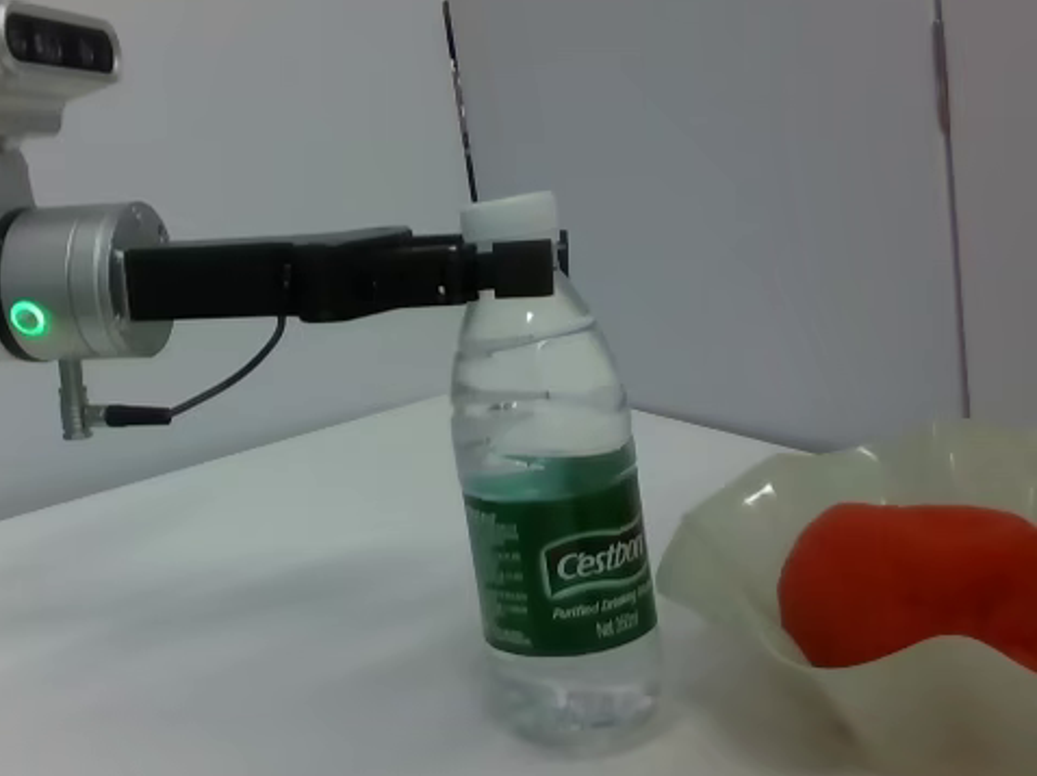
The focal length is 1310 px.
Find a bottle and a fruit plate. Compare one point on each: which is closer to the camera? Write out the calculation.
Bottle: pixel (543, 421), depth: about 40.9 cm
Fruit plate: pixel (942, 707), depth: about 36.0 cm
Depths: 36.0 < 40.9
Answer: fruit plate
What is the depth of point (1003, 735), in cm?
35.7
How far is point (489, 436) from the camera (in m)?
0.42
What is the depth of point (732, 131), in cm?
69.8
